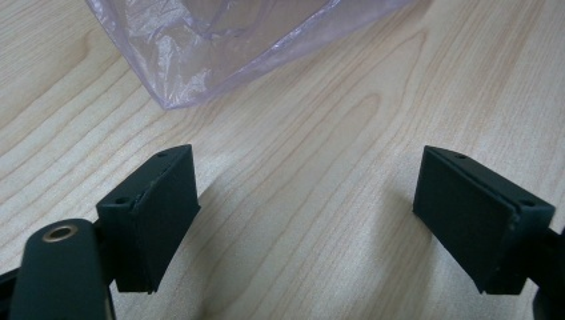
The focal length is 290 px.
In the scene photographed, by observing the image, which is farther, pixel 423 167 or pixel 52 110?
pixel 52 110

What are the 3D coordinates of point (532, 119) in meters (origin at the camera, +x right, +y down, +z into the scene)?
(0.102, -0.017, 0.117)

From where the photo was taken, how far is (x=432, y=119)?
0.118 m

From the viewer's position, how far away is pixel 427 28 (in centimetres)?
14.1

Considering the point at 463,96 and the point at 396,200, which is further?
the point at 463,96

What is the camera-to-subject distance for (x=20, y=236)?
0.098 metres

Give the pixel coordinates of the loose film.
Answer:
[220,46]

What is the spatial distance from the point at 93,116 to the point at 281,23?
9.5 centimetres

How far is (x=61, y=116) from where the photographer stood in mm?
119

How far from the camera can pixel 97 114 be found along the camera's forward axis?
120 millimetres

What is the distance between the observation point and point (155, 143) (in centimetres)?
11.4

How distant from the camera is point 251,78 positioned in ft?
0.419

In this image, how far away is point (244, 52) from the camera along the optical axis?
133 millimetres

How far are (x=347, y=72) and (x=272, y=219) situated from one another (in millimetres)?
74

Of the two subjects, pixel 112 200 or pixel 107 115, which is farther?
pixel 107 115

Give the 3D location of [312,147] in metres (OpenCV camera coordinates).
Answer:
(0.012, -0.005, 0.112)

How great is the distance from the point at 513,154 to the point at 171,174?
0.404ft

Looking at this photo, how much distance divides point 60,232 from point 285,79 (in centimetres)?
9.7
